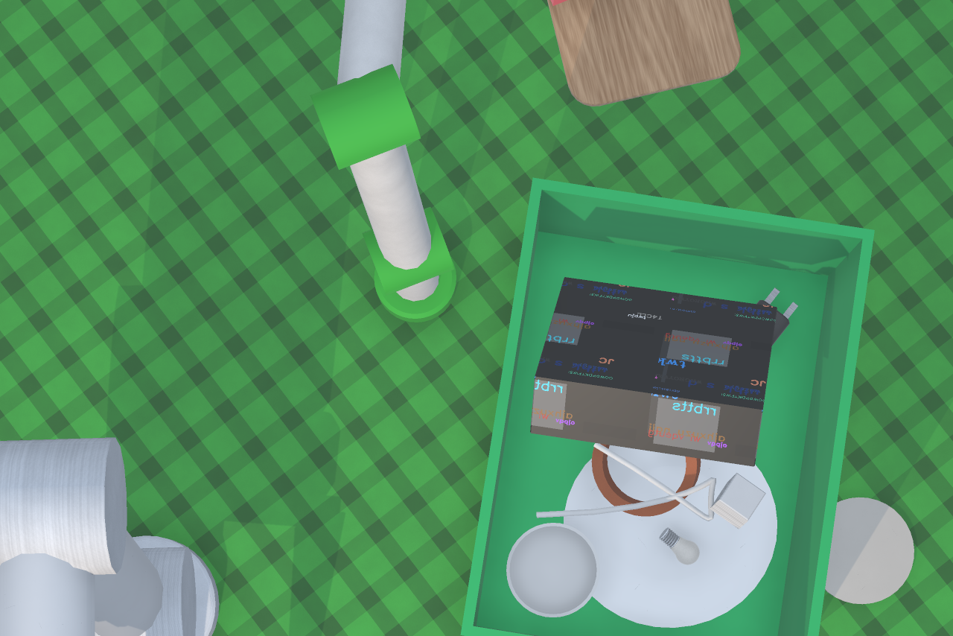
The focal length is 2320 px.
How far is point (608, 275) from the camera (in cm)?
222.7
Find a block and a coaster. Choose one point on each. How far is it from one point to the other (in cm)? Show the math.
Block: pixel (738, 500), depth: about 202.4 cm
Coaster: pixel (868, 552), depth: about 218.8 cm
Gap in the image plane: about 15.4 cm
Depth gap = 218.8 - 202.4 = 16.4 cm
Total distance = sqrt(gap in the image plane^2 + depth gap^2) = sqrt(15.4^2 + 16.4^2) = 22.5 cm
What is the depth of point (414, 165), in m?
2.25
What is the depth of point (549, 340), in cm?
201.0
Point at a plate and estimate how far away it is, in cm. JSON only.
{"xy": [650, 564], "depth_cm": 214.9}
